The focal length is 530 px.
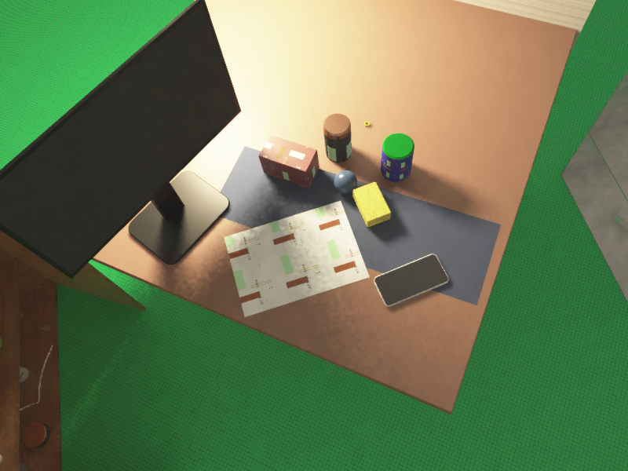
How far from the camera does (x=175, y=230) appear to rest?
129.0 centimetres

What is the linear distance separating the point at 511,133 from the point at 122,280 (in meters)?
1.571

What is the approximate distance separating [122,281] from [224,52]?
107.1cm

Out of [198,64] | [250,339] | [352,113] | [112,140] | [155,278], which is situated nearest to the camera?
[112,140]

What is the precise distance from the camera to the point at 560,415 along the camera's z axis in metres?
1.798

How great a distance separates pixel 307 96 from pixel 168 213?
1.621 ft

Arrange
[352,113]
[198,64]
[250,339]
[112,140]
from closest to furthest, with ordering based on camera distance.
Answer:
[112,140]
[198,64]
[352,113]
[250,339]

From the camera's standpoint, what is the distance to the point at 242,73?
1.493 meters

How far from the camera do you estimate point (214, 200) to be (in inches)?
51.80

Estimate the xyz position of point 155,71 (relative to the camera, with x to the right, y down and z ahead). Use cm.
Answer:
(-29.0, -30.2, 97.2)

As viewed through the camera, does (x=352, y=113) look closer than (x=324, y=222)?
No

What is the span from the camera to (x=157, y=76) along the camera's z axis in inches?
38.69

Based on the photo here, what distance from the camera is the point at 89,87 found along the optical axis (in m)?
2.593

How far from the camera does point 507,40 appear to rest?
4.800 feet

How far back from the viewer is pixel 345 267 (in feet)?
4.014

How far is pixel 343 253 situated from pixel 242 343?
2.969 ft

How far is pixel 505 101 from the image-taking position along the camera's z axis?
1.378 metres

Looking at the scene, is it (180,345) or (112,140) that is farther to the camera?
(180,345)

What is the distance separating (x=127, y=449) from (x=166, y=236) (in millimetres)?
1000

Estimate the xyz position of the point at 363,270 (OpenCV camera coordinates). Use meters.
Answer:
(0.113, 0.080, 1.216)

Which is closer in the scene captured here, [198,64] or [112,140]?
[112,140]

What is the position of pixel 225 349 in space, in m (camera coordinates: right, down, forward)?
(-0.332, 0.429, 1.990)

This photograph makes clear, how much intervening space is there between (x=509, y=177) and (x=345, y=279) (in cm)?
47.7
